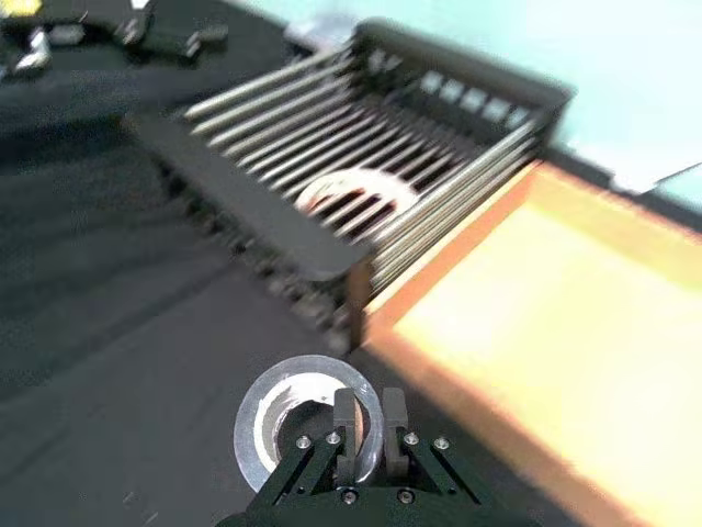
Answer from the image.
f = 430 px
Q: what is distance of the spot at pixel (680, 356) to the camera
A: Around 0.270 metres.
Q: Distance of the spot at pixel (618, 132) from the lens?
A: Somewhere near 0.385 metres.
Q: Give me the range from the camera to the spot at pixel (456, 211).
A: Around 0.295 metres.
Q: Camera-to-spot at pixel (630, 499) range?
A: Approximately 0.217 metres.
Q: which is deeper the spot at pixel (428, 45) or the spot at pixel (203, 142)
A: My answer is the spot at pixel (428, 45).
Q: So how far away from us is the spot at pixel (327, 141) in this picture?
A: Maybe 0.408 metres.
Q: What's the distance between the spot at pixel (618, 132) and the spot at pixel (428, 45)?
A: Straight line: 0.187 metres.
